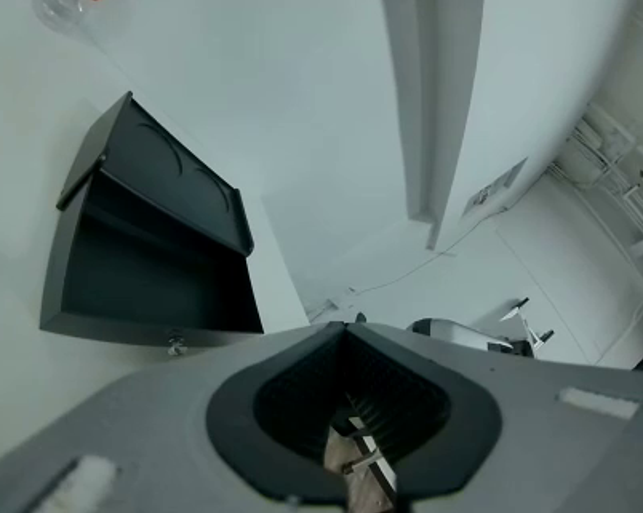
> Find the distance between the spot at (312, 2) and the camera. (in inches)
12.2 inches
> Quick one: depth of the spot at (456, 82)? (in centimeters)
50.3 centimeters
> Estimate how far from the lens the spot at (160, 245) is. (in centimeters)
27.9 centimeters
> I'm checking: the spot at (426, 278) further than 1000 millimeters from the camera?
yes
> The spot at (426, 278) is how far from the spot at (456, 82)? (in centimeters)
179.6 centimeters
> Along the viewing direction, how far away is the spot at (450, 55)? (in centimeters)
44.6 centimeters
